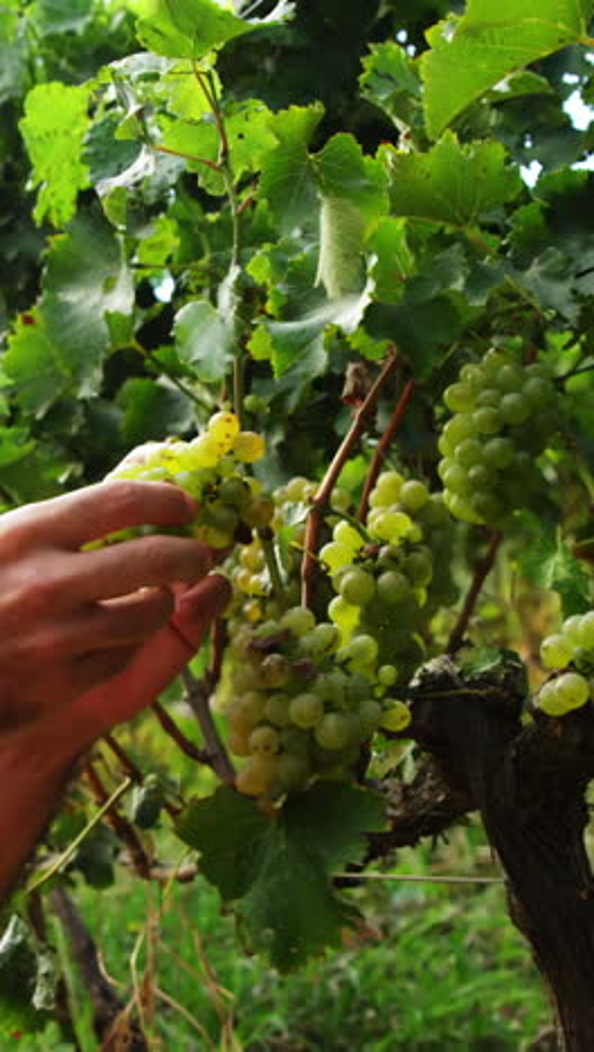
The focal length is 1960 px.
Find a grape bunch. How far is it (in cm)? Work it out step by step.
Location: (336, 641)
Edge pixels: (255, 794), (403, 477)
Apparent size = sqrt((403 - 255)^2 + (794 - 477)^2) = 350 px
Physical size ≈ 18.1 cm
Distance from the camera = focal length * physical size / apparent size = 1960 * 18.1 / 350 = 101.4 cm
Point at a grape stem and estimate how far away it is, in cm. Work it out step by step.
Location: (334, 477)
Edge pixels: (302, 603), (392, 349)
Apparent size = sqrt((392 - 302)^2 + (603 - 349)^2) = 269 px
Physical size ≈ 14.5 cm
Distance from the camera = focal length * physical size / apparent size = 1960 * 14.5 / 269 = 105.7 cm
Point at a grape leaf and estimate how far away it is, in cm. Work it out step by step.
Location: (284, 864)
Edge pixels: (178, 835), (356, 859)
Apparent size = sqrt((356 - 178)^2 + (859 - 835)^2) = 180 px
Physical size ≈ 9.3 cm
Distance from the camera = focal length * physical size / apparent size = 1960 * 9.3 / 180 = 101.3 cm
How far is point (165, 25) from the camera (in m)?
1.02
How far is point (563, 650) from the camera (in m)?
1.00
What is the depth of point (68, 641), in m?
0.87
